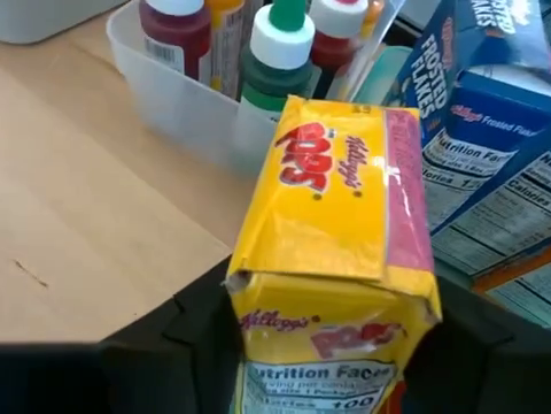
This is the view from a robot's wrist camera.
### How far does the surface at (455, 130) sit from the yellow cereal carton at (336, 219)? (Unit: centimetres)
8.3 centimetres

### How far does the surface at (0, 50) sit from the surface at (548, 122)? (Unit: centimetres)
31.4 centimetres

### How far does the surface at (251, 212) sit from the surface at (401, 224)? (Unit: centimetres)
3.1 centimetres

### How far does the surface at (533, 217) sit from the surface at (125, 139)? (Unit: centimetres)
22.5 centimetres

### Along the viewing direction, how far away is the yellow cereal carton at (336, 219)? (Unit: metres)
0.076 metres

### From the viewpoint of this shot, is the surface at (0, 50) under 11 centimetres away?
nope

